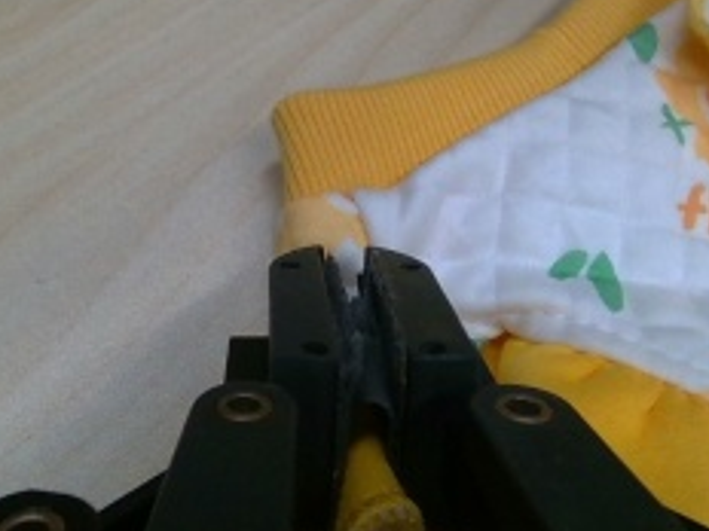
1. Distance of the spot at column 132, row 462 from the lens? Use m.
0.108 m
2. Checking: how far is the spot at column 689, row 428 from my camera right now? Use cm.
9.3 cm
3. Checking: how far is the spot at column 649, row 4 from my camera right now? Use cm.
14.2 cm
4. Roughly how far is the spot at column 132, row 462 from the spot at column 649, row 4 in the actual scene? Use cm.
13.5 cm
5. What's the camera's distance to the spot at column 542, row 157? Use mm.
120 mm
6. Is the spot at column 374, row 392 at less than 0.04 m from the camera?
No
